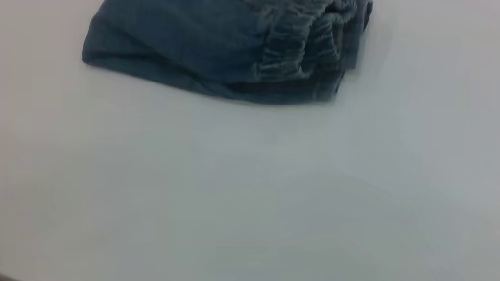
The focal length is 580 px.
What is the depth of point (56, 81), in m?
0.615
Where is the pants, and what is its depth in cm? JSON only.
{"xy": [192, 35], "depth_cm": 61.2}
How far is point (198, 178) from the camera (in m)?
0.546
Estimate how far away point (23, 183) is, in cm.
55.2
